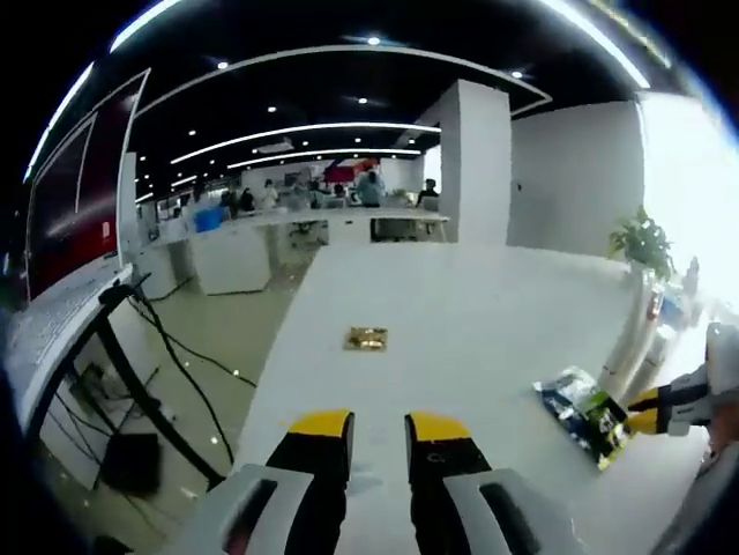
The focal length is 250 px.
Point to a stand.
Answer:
(131, 379)

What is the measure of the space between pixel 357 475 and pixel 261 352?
61.31 inches

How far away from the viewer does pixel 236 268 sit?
7.325 feet

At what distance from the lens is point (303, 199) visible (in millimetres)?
3913

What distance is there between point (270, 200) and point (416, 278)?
15.196ft

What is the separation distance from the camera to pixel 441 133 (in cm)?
249.0

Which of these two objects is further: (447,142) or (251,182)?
(251,182)

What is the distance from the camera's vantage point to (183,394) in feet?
3.426

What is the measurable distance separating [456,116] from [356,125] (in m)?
2.410

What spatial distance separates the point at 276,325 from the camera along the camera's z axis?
181.6 centimetres

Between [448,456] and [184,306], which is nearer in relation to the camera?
[448,456]

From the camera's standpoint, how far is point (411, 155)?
482.4 centimetres

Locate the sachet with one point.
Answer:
(580, 406)

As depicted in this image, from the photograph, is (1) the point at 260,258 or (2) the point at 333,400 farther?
(1) the point at 260,258

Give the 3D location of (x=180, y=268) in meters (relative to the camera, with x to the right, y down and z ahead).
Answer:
(-2.763, -0.438, 2.520)

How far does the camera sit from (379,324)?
42.7 cm

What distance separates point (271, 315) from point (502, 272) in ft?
6.021

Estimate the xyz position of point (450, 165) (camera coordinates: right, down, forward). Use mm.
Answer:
(802, -1536, 2411)

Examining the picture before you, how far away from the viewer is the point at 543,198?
2.333m
